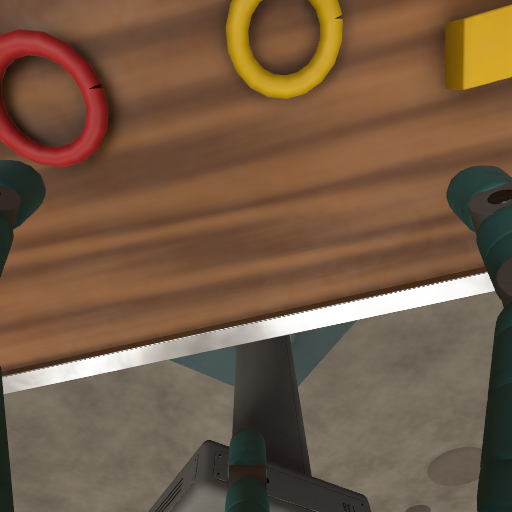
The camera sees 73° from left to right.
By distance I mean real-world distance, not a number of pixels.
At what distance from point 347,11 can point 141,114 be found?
192 mm

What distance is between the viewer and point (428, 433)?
1.817 meters

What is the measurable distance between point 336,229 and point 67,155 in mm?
266

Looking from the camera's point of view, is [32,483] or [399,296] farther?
[32,483]

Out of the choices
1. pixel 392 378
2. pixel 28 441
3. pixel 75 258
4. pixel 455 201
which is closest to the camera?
pixel 455 201

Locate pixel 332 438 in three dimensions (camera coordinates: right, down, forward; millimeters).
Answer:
(405, 966, 1823)

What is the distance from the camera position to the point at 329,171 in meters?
0.334

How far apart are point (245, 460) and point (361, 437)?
75.86 inches

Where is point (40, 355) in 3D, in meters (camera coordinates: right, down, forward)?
(-0.271, 0.125, 0.433)

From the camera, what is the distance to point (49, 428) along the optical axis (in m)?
1.750

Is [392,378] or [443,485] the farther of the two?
[443,485]

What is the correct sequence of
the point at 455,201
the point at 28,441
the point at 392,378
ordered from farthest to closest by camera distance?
the point at 28,441
the point at 392,378
the point at 455,201

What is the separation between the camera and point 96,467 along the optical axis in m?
1.900

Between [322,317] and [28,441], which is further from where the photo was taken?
[28,441]

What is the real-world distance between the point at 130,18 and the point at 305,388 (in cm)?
164.1

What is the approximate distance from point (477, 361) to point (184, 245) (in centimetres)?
172.1

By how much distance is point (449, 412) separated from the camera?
174.6 centimetres

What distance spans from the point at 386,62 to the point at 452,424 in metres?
2.036

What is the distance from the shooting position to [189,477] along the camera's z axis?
1.700 ft

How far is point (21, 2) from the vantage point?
0.271m

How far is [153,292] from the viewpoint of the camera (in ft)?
1.291

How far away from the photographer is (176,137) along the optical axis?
0.318 metres

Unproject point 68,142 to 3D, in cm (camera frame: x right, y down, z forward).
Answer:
(-17.3, -10.5, 31.8)
